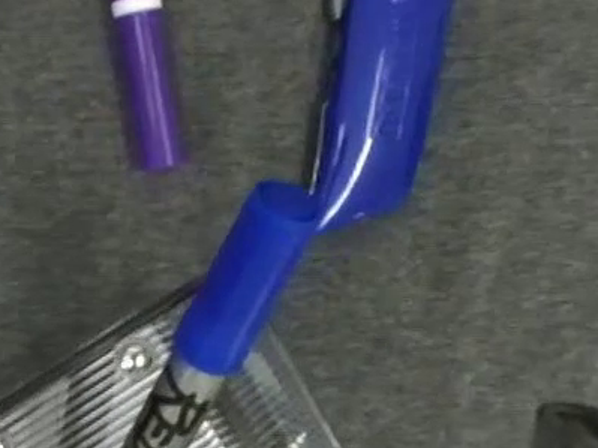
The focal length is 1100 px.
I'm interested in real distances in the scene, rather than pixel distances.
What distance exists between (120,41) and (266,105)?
50 mm

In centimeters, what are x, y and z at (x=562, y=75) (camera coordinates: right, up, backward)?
(7.9, 4.5, -37.9)

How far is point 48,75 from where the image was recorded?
0.324m

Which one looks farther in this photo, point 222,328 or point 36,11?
point 36,11

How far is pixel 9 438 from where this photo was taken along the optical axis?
31.9cm

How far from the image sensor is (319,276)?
1.161 feet

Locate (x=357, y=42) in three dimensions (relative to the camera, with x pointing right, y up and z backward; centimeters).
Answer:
(1.5, 5.3, -34.0)

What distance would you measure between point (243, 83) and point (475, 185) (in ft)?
0.268

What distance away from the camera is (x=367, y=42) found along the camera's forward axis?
0.340m

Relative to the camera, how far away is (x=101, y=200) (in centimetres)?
33.0

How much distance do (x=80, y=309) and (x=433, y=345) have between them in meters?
0.114

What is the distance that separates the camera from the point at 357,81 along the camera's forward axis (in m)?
0.339

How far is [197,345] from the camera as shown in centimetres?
25.0

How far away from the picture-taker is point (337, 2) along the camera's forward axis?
13.58 inches

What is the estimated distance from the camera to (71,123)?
32.6 centimetres

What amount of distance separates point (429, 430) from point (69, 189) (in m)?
0.140

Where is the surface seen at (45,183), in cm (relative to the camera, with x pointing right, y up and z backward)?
(-7.5, 1.3, -32.4)

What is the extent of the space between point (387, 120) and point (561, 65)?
0.226ft

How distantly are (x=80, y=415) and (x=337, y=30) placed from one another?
0.456 feet
